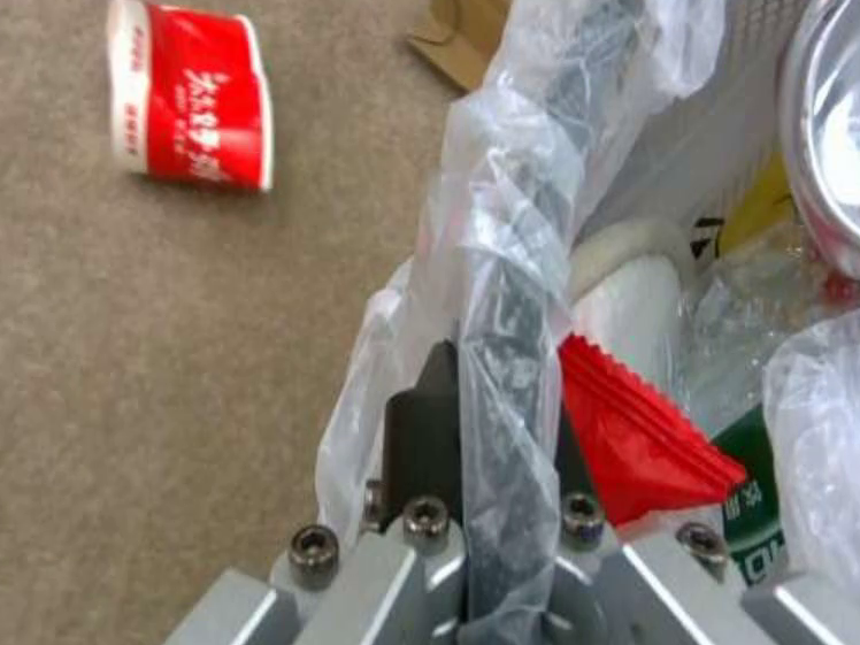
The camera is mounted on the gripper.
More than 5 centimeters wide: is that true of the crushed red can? yes
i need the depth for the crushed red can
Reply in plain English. The depth is 39.2 centimeters.
